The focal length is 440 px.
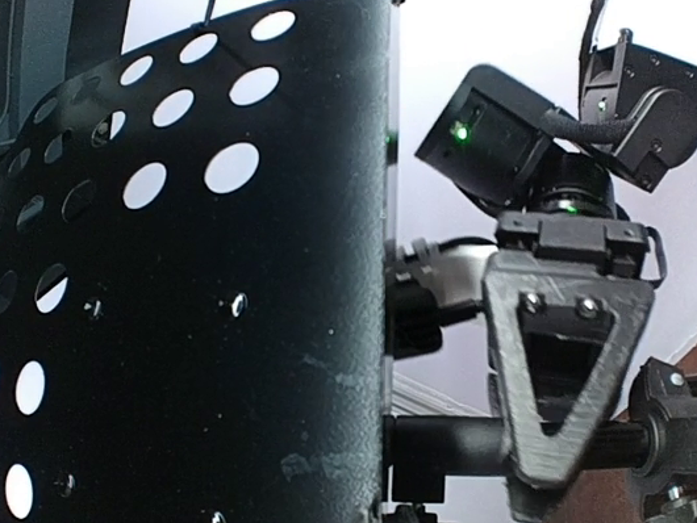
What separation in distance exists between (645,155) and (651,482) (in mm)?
158

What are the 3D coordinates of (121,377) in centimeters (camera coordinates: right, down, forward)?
(-7.4, 3.6, 12.7)

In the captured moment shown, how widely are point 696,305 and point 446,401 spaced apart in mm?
462

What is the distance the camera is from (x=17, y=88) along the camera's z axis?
64.78 inches

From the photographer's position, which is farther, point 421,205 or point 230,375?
point 421,205

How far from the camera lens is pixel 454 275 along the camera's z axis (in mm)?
202

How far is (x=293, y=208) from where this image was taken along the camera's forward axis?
0.13 metres

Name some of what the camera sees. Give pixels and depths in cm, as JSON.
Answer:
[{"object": "pole", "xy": [450, 443], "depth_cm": 13.6}]

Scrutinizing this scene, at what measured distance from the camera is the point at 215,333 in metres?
0.12

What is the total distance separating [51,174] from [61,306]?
8.9 cm

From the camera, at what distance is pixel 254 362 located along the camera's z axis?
0.12 meters

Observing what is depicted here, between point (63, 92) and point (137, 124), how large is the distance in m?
0.11

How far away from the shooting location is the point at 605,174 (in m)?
0.22

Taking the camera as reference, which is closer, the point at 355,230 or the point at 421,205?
the point at 355,230

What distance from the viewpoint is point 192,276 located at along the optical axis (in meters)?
0.13

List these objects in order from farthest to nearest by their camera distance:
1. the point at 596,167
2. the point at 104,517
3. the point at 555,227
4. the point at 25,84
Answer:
1. the point at 25,84
2. the point at 596,167
3. the point at 555,227
4. the point at 104,517

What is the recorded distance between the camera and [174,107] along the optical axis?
7.26 inches

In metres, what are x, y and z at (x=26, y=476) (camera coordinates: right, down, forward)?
(-0.122, 0.076, 0.122)
